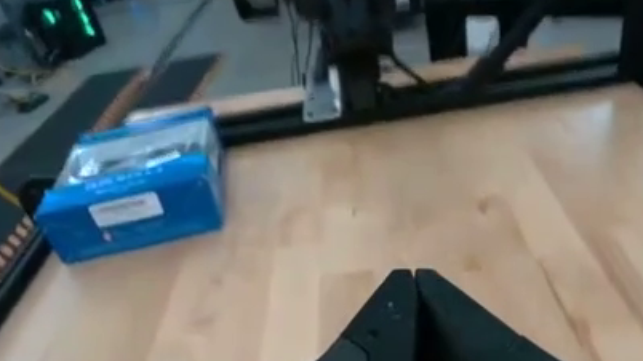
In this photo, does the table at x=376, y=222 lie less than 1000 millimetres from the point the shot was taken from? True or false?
True.
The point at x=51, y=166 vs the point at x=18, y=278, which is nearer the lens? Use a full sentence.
In the comparison between the point at x=51, y=166 and the point at x=18, y=278, the closer to the camera is the point at x=18, y=278.
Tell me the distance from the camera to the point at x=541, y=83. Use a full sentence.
Relative to the camera, the point at x=541, y=83 sits at a depth of 684 millimetres.
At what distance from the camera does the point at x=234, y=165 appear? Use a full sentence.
The range from the camera to the point at x=234, y=165 is 682 millimetres.
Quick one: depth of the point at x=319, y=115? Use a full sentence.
Along the camera's viewing axis, the point at x=319, y=115 is 714 millimetres out.
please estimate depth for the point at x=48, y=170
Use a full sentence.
The distance between the camera and the point at x=48, y=170 comes out to 2771 millimetres.
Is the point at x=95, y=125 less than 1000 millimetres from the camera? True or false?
False.
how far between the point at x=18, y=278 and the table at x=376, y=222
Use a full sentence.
Measured point to point, the point at x=18, y=278 and the table at x=376, y=222 are 366 millimetres apart.
